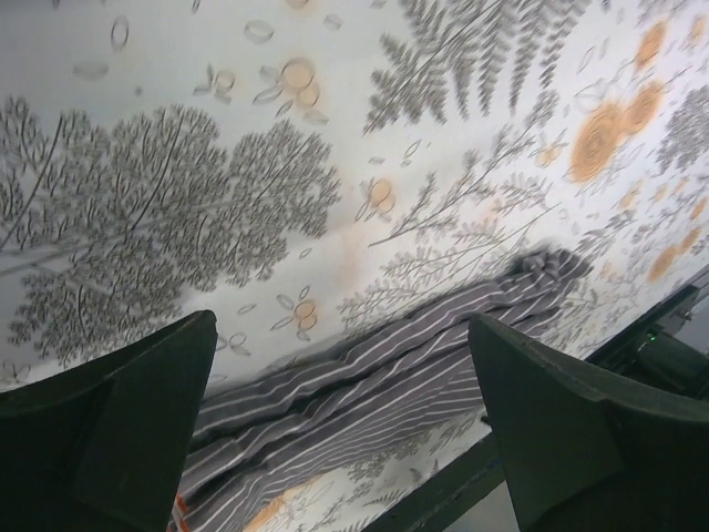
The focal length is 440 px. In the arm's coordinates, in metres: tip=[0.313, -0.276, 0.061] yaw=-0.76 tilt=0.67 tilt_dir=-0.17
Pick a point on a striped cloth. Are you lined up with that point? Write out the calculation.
Striped cloth: at (294, 426)
Where the gripper would land, going straight down: (289, 272)
Gap right in the picture ~ -0.012 m
Gap up in the picture ~ -0.066 m
Picture right, in the arm's axes = (cos(yaw), sin(yaw)) = (cos(-0.76), sin(-0.76)) = (0.725, -0.689)
Picture up, in the arm's axes = (-sin(yaw), cos(yaw)) = (0.689, 0.725)
Move = gap right * picture right + gap up * picture up = -0.012 * (0.725, -0.689) + (-0.066) * (0.689, 0.725) = (-0.054, -0.040) m
New position = tip + move = (0.313, -0.276) + (-0.054, -0.040) = (0.259, -0.316) m
Distance to move = sqrt((-0.054)**2 + (-0.040)**2) = 0.067 m
Lined up (within 0.02 m)? 0.067 >= 0.02, so no
